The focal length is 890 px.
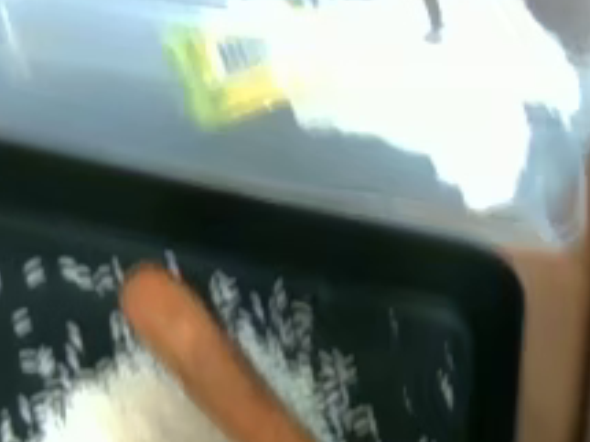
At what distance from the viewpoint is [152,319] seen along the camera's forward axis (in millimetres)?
325

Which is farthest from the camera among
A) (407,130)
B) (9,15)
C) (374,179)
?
(374,179)

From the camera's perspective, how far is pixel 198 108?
36.1 centimetres

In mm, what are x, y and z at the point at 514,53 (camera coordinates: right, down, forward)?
(100, -76, 398)

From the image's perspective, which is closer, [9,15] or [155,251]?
[9,15]

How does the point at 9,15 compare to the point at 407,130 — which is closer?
the point at 9,15

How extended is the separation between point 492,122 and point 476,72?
3.3 centimetres

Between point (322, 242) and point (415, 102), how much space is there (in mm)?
66

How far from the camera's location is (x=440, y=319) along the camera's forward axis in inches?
14.41

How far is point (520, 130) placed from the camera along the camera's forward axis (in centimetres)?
34.7

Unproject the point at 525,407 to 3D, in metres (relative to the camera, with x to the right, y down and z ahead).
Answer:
(0.093, 0.075, 0.350)

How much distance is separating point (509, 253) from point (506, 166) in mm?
41

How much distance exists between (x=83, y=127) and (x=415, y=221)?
0.147 m

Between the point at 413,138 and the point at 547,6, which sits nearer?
the point at 413,138

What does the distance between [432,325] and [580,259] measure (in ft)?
0.265

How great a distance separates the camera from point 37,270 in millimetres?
363

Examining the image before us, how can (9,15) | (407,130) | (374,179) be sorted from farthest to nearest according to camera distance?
(374,179) > (407,130) > (9,15)

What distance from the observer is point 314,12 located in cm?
43.7

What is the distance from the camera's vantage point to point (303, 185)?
39.6 cm

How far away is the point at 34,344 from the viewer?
1.134 feet

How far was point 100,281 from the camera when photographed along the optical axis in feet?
1.190

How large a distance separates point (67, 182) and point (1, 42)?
0.058 meters

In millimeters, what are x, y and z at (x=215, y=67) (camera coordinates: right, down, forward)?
(-29, -57, 336)
